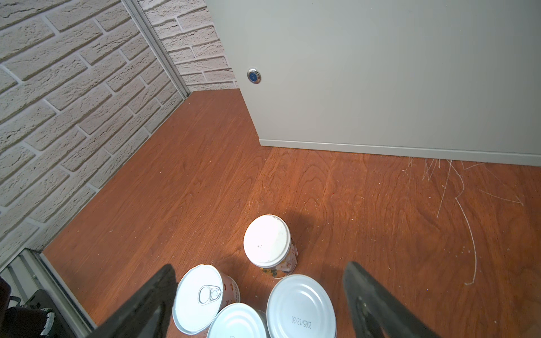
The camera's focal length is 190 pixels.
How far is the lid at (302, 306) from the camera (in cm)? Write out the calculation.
Real size ≈ 7.2 cm
Edges: (267, 306), (332, 306)
Size in the image = 332 - 267 = 65 px
Distance = focal length * real size / size in the image = 190 * 7.2 / 65 = 21.0 cm
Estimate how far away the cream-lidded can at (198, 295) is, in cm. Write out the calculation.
Real size ≈ 7.1 cm
Edges: (182, 277), (216, 316)
Size in the image = sqrt((216 - 182)^2 + (316 - 277)^2) = 52 px
Distance = focal length * real size / size in the image = 190 * 7.1 / 52 = 25.9 cm
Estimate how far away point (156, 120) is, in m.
0.821
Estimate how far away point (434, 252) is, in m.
0.253
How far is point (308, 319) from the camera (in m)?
0.204
